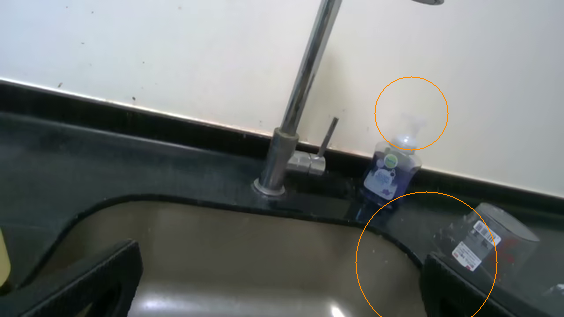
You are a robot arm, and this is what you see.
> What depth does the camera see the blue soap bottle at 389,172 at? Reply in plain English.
Around 18.8 inches.
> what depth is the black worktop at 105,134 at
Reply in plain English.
Maybe 17.3 inches.
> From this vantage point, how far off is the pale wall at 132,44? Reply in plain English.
Maybe 16.2 inches.
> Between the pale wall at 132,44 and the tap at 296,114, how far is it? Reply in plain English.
Looks like 10.1 inches.
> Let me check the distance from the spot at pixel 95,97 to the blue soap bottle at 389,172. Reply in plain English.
Looks like 18.8 inches.
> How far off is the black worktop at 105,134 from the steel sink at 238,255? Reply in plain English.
~11.0 inches
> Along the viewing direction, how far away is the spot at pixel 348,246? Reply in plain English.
I'd estimate 15.9 inches.
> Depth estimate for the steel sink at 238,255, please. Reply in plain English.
About 14.1 inches.
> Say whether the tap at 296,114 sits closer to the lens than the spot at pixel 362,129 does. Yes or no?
yes
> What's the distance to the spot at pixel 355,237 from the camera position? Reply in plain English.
The camera is 16.1 inches from the spot at pixel 355,237.
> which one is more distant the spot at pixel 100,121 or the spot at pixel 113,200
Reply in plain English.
The spot at pixel 100,121 is the farther one.
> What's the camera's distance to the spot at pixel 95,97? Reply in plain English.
About 17.2 inches.
